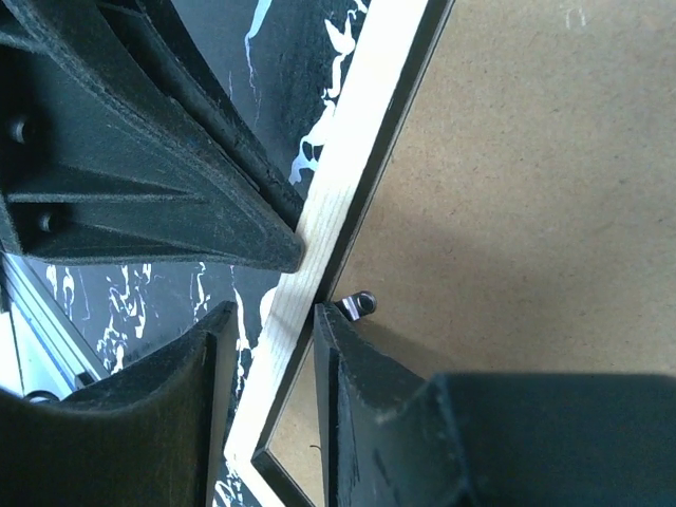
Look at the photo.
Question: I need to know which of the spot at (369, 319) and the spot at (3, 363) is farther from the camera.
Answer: the spot at (3, 363)

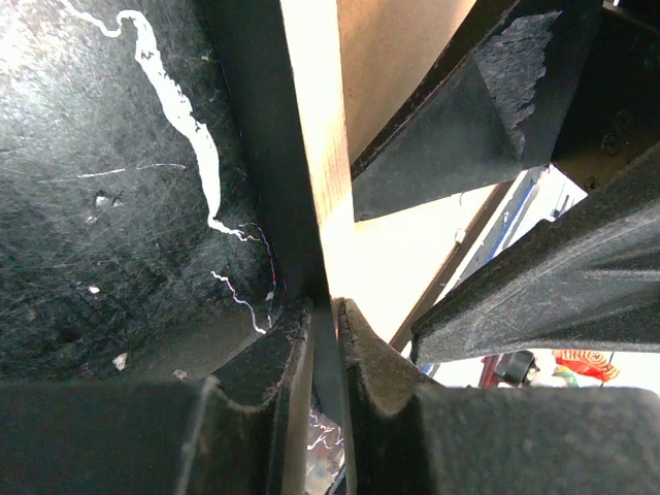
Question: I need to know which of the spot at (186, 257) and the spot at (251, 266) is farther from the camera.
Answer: the spot at (251, 266)

